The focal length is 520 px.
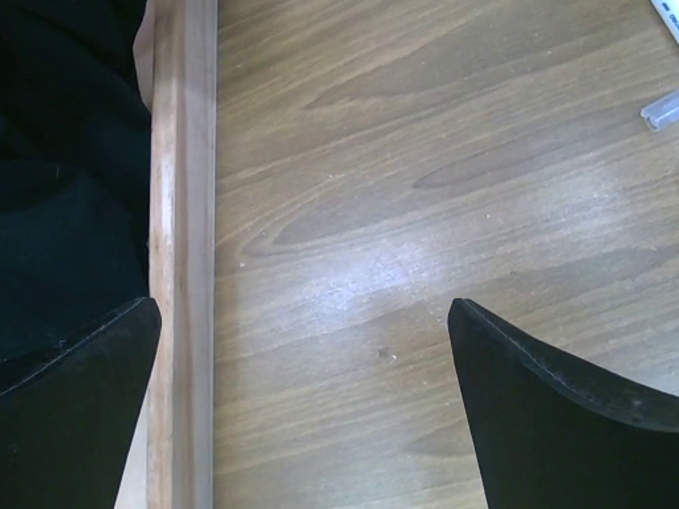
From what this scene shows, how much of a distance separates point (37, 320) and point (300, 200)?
0.16m

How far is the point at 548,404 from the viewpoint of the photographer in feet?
0.29

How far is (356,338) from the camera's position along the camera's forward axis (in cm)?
32.1

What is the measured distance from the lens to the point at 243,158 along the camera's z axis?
0.34 m

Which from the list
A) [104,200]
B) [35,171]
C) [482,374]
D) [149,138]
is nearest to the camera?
[482,374]

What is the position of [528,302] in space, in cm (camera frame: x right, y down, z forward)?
(10.7, 2.8, 29.9)

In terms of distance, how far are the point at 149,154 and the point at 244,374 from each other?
0.494ft

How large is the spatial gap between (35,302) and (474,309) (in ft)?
0.75

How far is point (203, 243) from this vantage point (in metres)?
0.33

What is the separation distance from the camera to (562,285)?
29.5 cm

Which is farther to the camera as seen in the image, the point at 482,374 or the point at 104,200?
the point at 104,200

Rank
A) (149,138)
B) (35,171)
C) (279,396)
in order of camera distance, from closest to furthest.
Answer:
(35,171), (149,138), (279,396)

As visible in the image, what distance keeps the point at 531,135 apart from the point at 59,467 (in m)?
0.29

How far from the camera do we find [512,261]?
0.30 m

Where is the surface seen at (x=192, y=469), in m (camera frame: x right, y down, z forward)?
(-0.089, 0.131, 0.313)

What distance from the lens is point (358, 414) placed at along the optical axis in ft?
1.04

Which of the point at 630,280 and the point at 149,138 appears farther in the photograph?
the point at 149,138

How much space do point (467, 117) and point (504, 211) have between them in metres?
0.06

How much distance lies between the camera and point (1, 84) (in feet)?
0.78

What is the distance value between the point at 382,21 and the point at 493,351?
10.65 inches

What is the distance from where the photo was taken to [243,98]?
13.63 inches

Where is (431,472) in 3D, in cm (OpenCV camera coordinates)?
(5.4, 12.8, 30.6)
